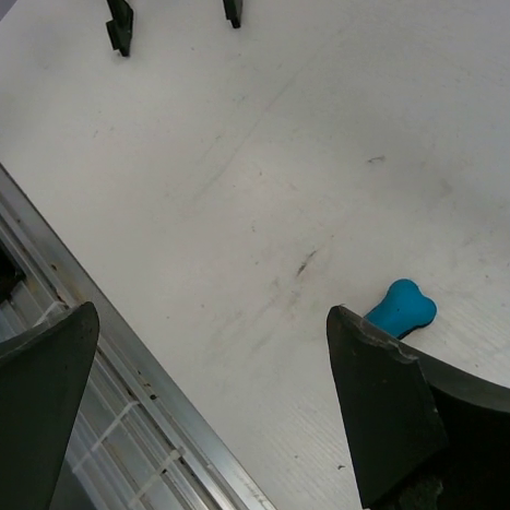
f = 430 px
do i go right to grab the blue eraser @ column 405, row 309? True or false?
True.

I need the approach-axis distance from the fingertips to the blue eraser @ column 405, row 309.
9.8 centimeters.

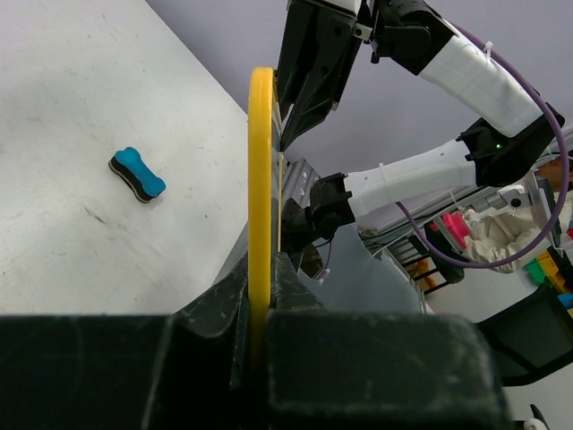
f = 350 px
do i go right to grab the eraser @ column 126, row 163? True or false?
False.

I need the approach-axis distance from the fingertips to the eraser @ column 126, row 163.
25.0 centimeters.

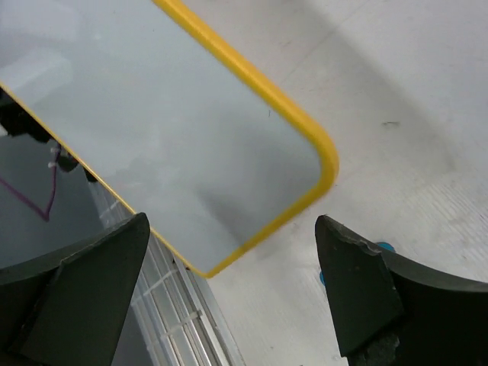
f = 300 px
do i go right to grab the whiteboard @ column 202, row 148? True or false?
False.

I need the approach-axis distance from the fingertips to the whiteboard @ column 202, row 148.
3.4 centimeters.

